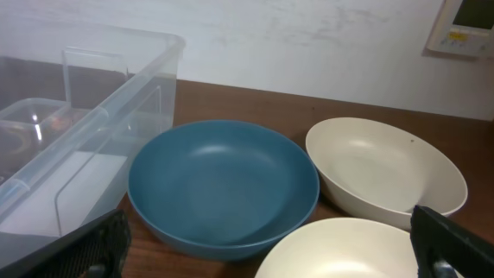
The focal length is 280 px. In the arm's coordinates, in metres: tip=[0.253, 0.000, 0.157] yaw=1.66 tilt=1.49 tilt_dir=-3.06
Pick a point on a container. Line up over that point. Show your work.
Container: at (82, 76)
Spot straight below the gripper: below the picture
Offset right in the picture ≈ -0.269 m
Offset up in the picture ≈ 0.338 m
Picture right, in the arm's axes = (cos(yaw), sin(yaw)) = (cos(1.66), sin(1.66)) = (-0.089, 0.996)
Picture up, in the arm's axes = (-sin(yaw), cos(yaw)) = (-0.996, -0.089)
Move = offset right × picture right + offset up × picture up = -0.269 × (-0.089, 0.996) + 0.338 × (-0.996, -0.089) = (-0.313, -0.298) m
New position = tip + move = (0.253, 0.000) + (-0.313, -0.298) = (-0.060, -0.298) m
Length of the move = √((-0.313)² + (-0.298)²) = 0.432 m
Lined up before the move (within 0.02 m)? 0.432 ≥ 0.02, so no
